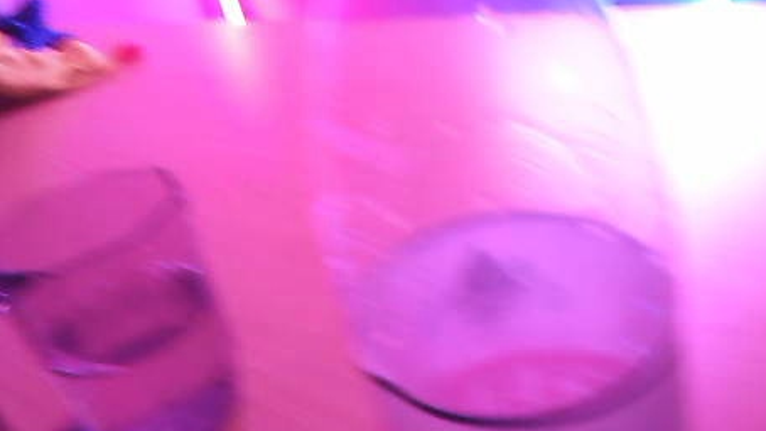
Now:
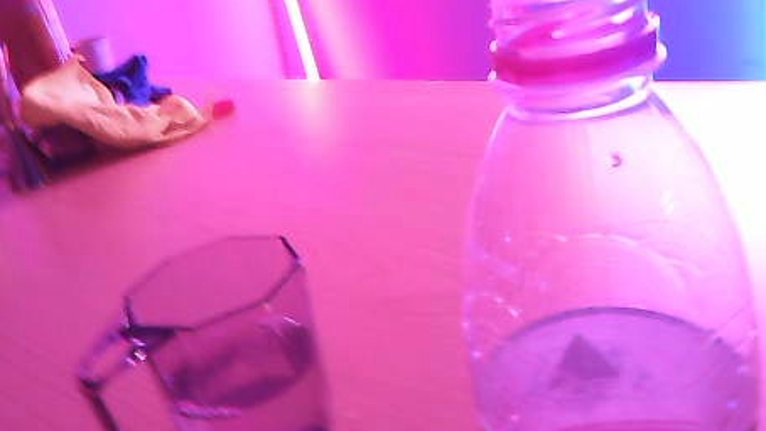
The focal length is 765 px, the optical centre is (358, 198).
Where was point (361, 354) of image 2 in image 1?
[275, 300]
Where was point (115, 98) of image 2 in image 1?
[8, 43]
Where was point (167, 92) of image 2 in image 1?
[68, 37]
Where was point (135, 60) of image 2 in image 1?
[31, 3]
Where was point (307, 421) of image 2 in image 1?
[207, 375]
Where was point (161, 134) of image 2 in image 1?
[62, 81]
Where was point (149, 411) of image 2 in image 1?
[39, 375]
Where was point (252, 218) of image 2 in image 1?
[160, 165]
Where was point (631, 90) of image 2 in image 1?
moved
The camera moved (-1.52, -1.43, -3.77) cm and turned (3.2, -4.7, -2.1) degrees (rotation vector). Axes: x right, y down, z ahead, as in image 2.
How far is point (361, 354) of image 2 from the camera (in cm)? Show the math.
Match in image 1: (275, 300)
Lens distortion: small
Corrected for the turn = (275, 300) rotated by (-3.2, 4.7, 2.1) degrees = (333, 341)
Disparity in x = 333 − 361 = -28 px
Pixels from centre = 333 − 358 = -25 px
Depth = (focal length × move right − pixels from centre × move ahead) / disparity = (765 × (-1.52) − (-25) × (-3.77)) / (-28) = (-1162.8 − 94.25) / (-28) = -1257.05 / (-28) = 44.9 cm
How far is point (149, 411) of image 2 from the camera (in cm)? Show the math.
Match in image 1: (39, 375)
Lens distortion: small
Corrected for the turn = (39, 375) rotated by (-3.2, 4.7, 2.1) degrees = (100, 404)
Disparity in x = 100 − 149 = -49 px
Pixels from centre = 100 − 358 = -258 px
Depth = (focal length × move right − pixels from centre × move ahead) / disparity = (765 × (-1.52) − (-258) × (-3.77)) / (-49) = (-1162.8 − 972.66) / (-49) = -2135.46 / (-49) = 43.6 cm
